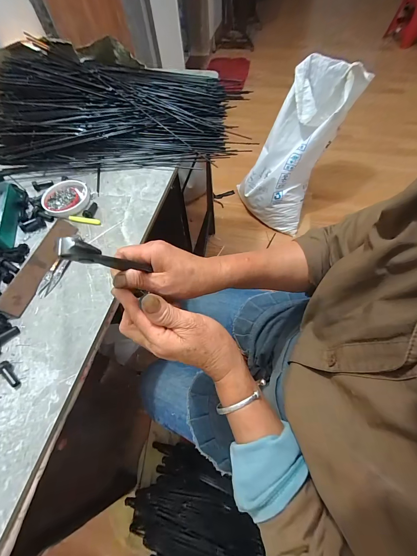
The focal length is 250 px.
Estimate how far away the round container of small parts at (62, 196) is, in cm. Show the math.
Edges: (40, 199), (90, 198)
Physical size ~ 10.2 cm
Size in pixels = sqrt((90 - 40)**2 + (199 - 198)**2) = 50 px
Depth = focal length * physical size / size in pixels = 250 * 10.2 / 50 = 51.0 cm
